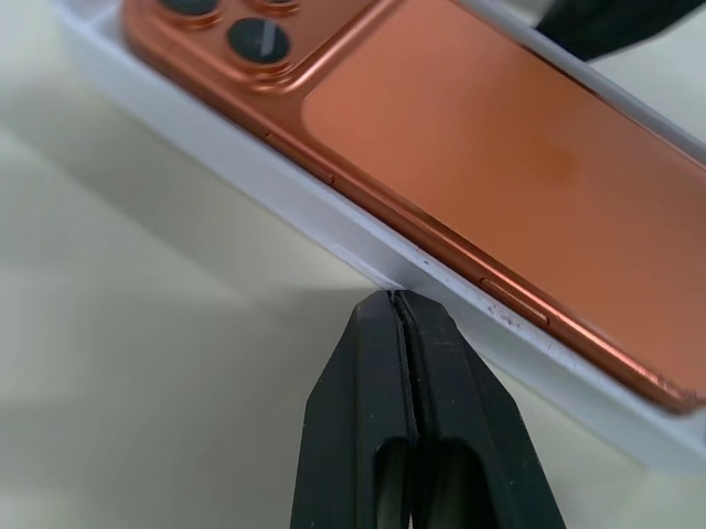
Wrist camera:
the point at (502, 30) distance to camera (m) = 0.125
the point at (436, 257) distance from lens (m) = 0.091
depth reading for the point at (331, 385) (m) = 0.063
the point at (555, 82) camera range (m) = 0.123
